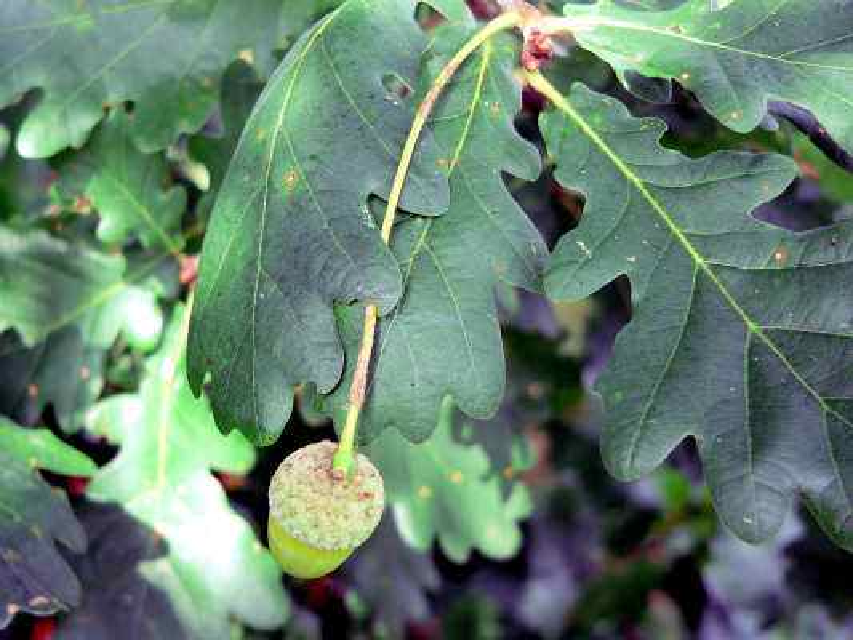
Not the length, the width: how wide is the acorn at pixel (322, 509), in inches? Just the number. Answer: 0.6
How long do you think the acorn stem at pixel (389, 224) is, in inches? Just the number. Answer: 2.6
